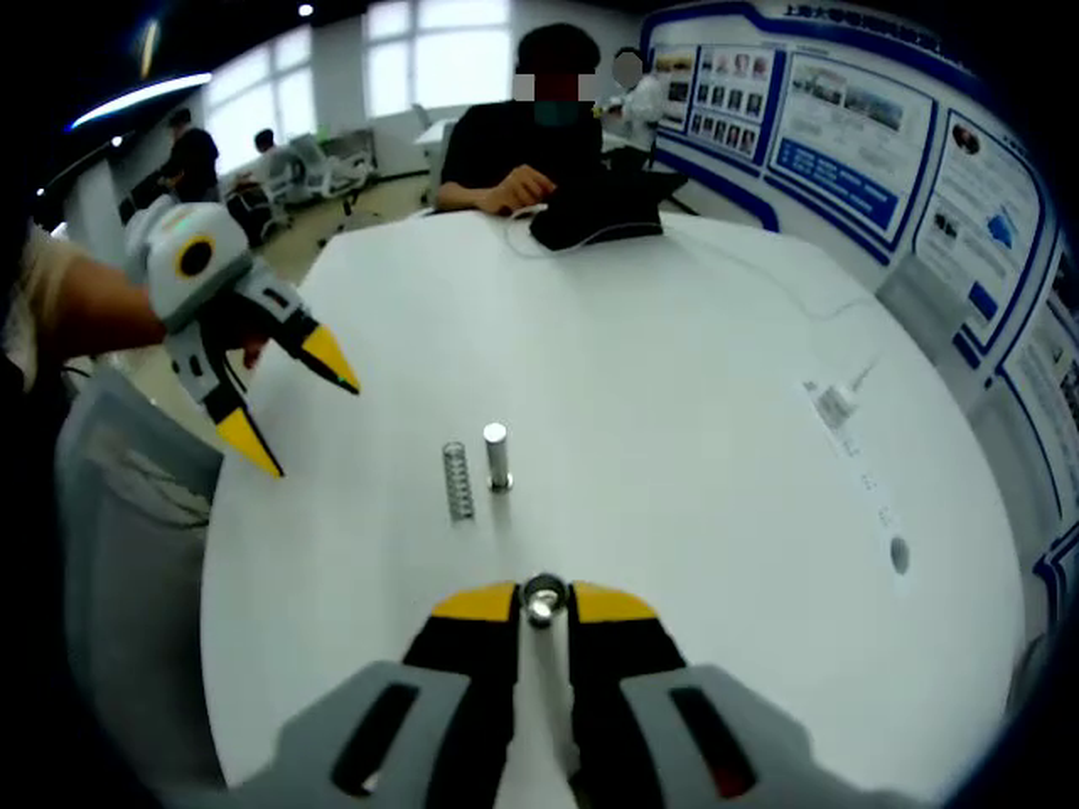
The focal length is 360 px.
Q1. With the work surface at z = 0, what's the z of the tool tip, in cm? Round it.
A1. 7

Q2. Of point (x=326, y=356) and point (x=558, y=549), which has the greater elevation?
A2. point (x=326, y=356)

